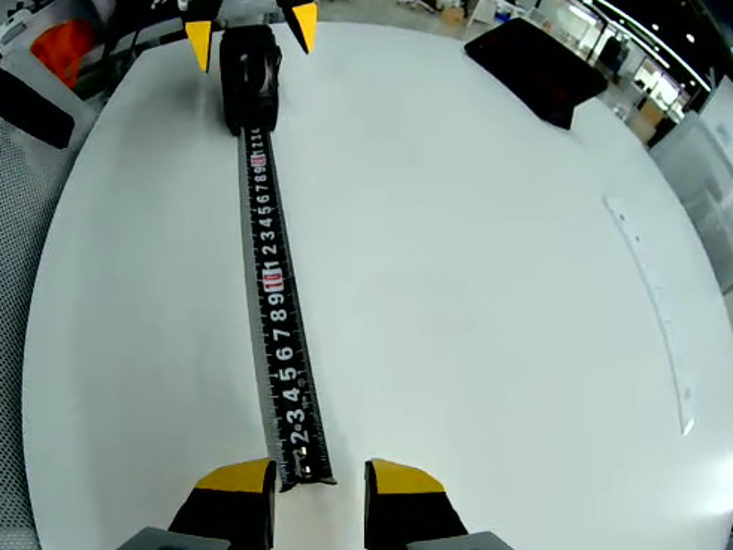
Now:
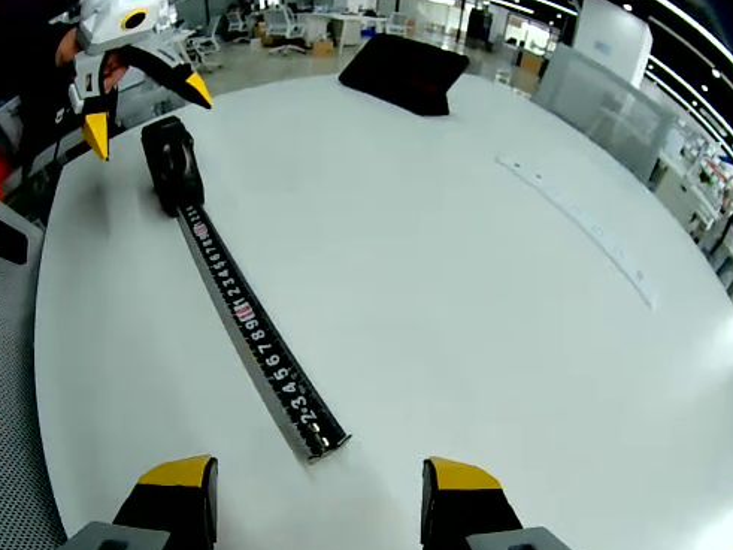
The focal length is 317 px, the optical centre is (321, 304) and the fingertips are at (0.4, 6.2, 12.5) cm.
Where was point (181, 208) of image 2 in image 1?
[245, 128]
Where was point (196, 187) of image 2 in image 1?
[270, 108]
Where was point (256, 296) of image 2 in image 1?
[291, 265]
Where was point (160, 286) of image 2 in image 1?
[193, 212]
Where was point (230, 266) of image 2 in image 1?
[276, 216]
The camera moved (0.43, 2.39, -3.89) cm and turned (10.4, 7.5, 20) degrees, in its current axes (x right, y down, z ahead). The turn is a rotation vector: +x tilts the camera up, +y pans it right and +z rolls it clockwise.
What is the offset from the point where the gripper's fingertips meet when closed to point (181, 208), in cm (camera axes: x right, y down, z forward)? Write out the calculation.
Same point in image 1: (245, 128)
Lens distortion: too large to triangulate
Depth ~ 27.2 cm
Right of the camera ~ -13.3 cm
Down from the camera ~ -9.1 cm
Offset = (right, down, depth) - fingertips = (-13.3, -9.1, 27.2) - (0.4, 6.2, 12.5) = (-13.7, -15.3, 14.7) cm
Between the fingers? no
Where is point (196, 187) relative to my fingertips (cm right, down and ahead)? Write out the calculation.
Same point in image 1: (270, 108)
Lens distortion: too large to triangulate
Depth ~ 27.1 cm
Right of the camera ~ -11.9 cm
Down from the camera ~ -11.1 cm
Offset = (right, down, depth) - fingertips = (-11.9, -11.1, 27.1) - (0.4, 6.2, 12.5) = (-12.3, -17.3, 14.6) cm
Between the fingers? no
